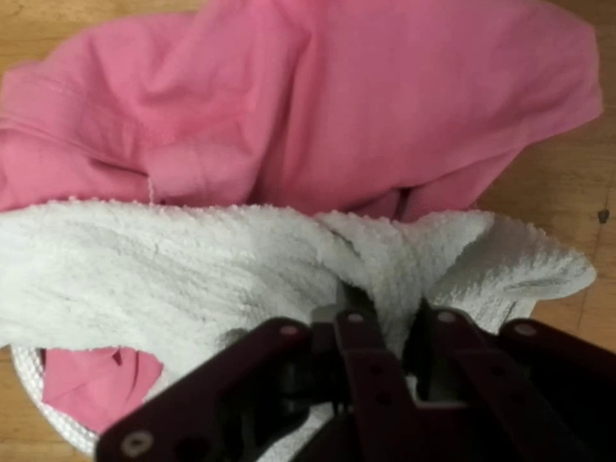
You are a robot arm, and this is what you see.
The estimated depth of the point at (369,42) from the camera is 160 mm.
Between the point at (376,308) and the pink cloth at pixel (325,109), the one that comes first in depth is the point at (376,308).
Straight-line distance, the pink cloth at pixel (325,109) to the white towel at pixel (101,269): 101 mm.
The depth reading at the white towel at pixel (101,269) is 172 mm.
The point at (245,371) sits 103 mm from the camera.
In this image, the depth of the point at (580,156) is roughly 207 mm.
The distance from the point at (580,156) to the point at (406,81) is 95 mm.
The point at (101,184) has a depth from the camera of 175 mm.
